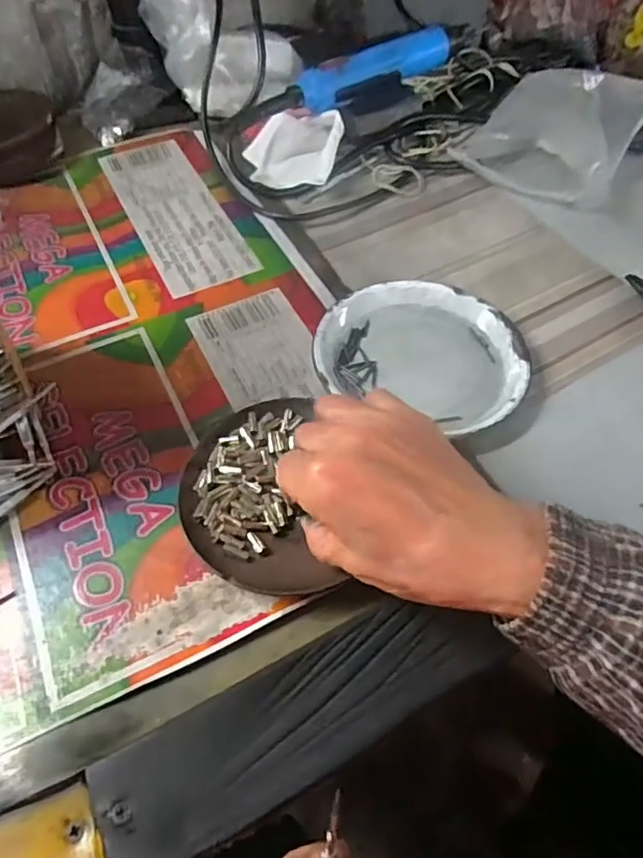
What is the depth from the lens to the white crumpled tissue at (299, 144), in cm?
50.8
